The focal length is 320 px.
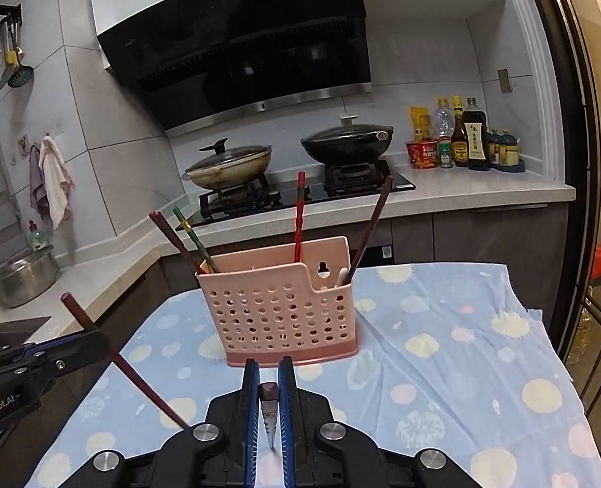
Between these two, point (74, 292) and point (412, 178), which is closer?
point (74, 292)

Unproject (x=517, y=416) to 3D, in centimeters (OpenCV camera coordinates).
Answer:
(23.9, 17.0, 25.0)

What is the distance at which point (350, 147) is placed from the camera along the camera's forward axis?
97.0cm

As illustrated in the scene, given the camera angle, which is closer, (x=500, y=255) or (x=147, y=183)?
(x=500, y=255)

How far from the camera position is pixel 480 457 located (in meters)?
0.223

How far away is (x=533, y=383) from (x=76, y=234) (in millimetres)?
1244

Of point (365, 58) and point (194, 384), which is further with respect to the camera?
point (365, 58)

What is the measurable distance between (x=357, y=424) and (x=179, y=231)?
0.858 metres

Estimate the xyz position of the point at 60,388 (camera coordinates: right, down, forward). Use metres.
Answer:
(-0.470, 0.269, 0.457)

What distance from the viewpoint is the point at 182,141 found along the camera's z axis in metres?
1.365

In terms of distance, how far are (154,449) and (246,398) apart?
0.315m

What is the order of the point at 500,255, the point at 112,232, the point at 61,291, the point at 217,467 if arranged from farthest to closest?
the point at 112,232
the point at 500,255
the point at 61,291
the point at 217,467

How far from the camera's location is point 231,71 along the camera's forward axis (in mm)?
1106

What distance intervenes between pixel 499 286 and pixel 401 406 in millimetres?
307

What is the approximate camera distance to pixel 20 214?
2.961ft

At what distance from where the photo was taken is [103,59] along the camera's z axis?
0.890m

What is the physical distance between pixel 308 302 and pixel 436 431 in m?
0.208

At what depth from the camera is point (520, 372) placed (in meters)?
0.305

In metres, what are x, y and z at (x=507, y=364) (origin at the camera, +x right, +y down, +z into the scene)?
(0.262, 0.137, 0.321)

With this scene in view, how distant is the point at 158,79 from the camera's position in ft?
3.423

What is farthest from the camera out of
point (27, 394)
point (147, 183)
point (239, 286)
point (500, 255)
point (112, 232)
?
point (147, 183)

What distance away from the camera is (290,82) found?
1170 millimetres

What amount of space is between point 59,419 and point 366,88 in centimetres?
143.5
